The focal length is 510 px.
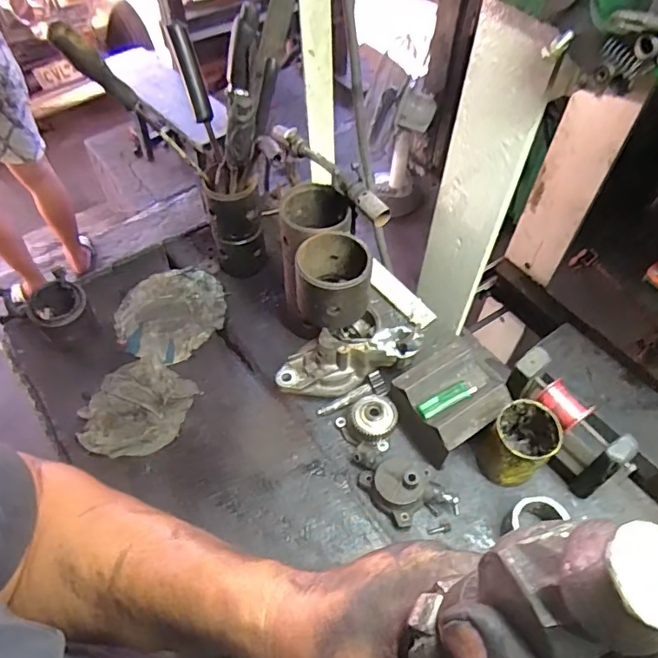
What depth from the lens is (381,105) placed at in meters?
2.044

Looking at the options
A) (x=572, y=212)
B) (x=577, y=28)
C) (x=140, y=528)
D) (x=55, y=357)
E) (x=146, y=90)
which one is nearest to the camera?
(x=140, y=528)

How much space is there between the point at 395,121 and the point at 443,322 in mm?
1350

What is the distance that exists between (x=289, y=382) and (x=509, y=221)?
30.63 inches

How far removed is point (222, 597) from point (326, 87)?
26.34 inches

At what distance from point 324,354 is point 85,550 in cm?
43.5

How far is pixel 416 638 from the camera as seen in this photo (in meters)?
0.192

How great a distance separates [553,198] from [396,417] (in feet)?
2.139

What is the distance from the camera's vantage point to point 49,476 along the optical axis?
36.5 cm

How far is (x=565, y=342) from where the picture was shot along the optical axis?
3.261 feet

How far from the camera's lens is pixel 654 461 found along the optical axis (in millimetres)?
856

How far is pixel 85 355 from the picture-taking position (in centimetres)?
79.9

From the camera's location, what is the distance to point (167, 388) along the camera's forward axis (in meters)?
0.765

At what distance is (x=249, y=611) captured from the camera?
10.31 inches

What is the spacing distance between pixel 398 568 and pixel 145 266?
78.6 cm

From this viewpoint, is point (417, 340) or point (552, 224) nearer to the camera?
point (417, 340)

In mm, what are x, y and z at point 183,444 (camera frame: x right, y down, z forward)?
(-206, 165, 725)

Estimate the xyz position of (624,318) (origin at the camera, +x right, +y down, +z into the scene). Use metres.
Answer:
(1.157, -0.039, 1.963)

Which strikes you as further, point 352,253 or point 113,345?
point 113,345

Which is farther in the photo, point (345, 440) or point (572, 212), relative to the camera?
point (572, 212)

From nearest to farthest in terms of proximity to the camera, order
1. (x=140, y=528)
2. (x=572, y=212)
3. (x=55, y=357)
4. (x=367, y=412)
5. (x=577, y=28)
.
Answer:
(x=140, y=528) < (x=577, y=28) < (x=367, y=412) < (x=55, y=357) < (x=572, y=212)

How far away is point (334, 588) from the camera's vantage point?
0.245 m

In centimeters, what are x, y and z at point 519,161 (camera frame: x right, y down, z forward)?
(26.6, -23.1, 71.8)
